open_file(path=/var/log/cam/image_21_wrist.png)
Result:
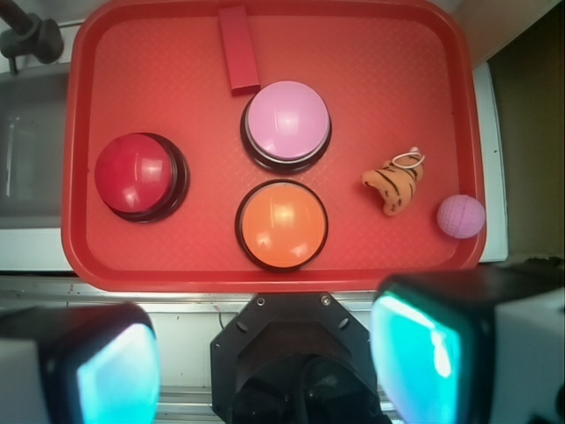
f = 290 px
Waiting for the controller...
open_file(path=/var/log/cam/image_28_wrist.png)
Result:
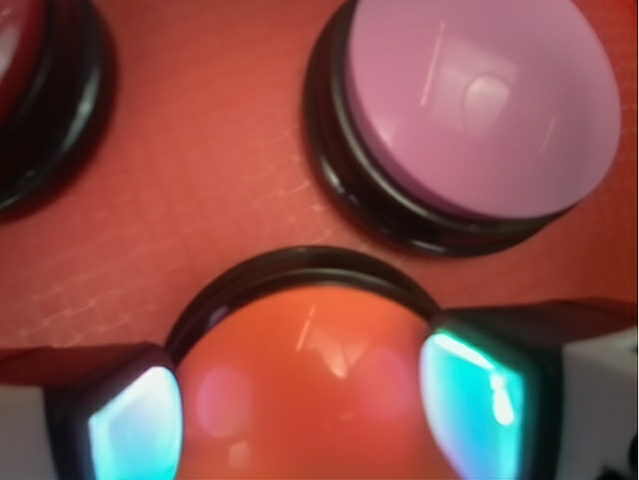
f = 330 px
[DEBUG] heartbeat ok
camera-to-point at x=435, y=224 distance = 0.077 m
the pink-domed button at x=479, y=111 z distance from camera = 0.068 m
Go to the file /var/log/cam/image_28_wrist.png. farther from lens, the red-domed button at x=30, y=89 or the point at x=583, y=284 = The point at x=583, y=284
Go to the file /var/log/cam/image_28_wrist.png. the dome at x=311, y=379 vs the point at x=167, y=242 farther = The point at x=167, y=242
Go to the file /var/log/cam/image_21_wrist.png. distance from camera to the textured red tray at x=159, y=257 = 0.280 m
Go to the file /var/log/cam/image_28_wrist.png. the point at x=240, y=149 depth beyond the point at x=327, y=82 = 0.021 m
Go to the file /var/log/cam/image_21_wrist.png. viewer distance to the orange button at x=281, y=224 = 0.249 m
